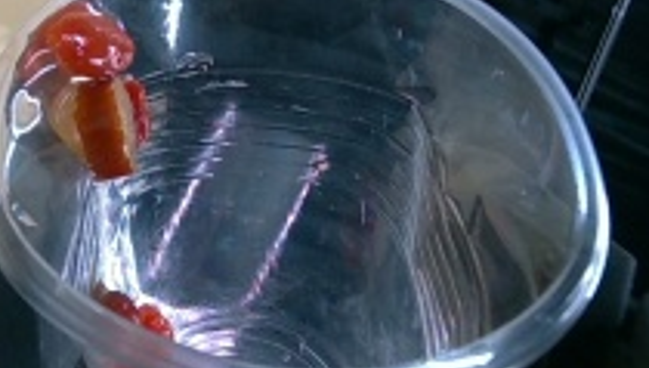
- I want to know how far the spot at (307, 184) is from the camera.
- Approx. 15.3 cm.
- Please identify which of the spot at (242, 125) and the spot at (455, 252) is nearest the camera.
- The spot at (455, 252).
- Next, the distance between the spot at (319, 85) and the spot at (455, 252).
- Approx. 4.1 cm.
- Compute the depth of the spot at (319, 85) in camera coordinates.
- Approx. 13.4 cm.
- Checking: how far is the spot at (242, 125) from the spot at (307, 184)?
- Approx. 2.2 cm.
